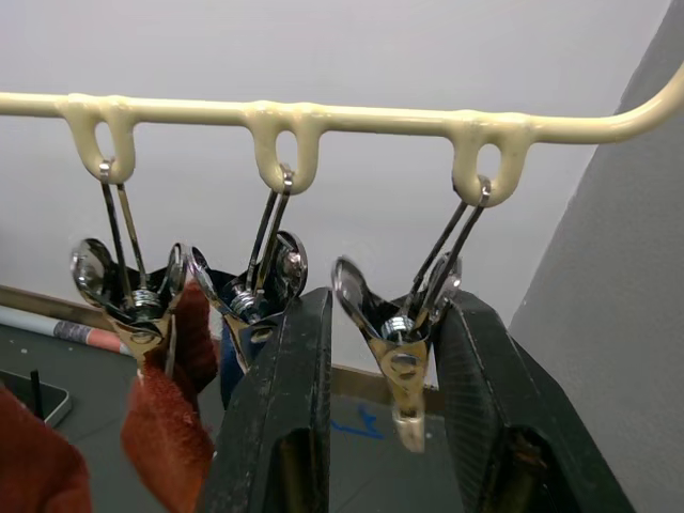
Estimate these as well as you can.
The vector from the spot at (283,434) to the bare metal clip at (401,357) has a length of 4.1 cm.
Seen from the camera, the bare metal clip at (401,357) lies at a depth of 9.5 cm.
Out of the spot at (565,232) and the spot at (306,407), the one further from the camera is the spot at (565,232).
Taking depth into account, the spot at (633,316) and the spot at (370,31) are 60.0 cm apart.
